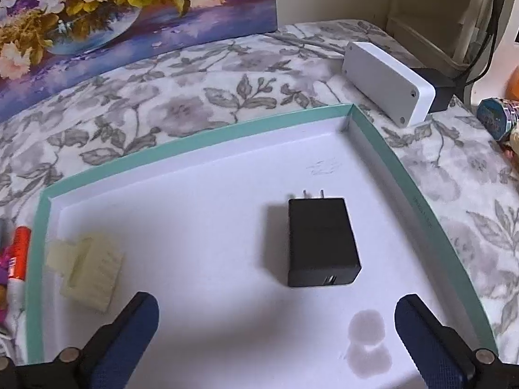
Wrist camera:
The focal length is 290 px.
### Is the black charger small enough across to fit between gripper fingers set to 2.2 centimeters?
No.

### Is the white box at column 390, row 89 farther from the camera than the black charger? Answer farther if so, closer if not.
Farther.

### Which way, up or down in the image, would the white box at column 390, row 89 have to slide to end up at the black charger?
Down.

### left or right: which way must the white box at column 390, row 89 shift to be centred horizontally in the frame?
Left.

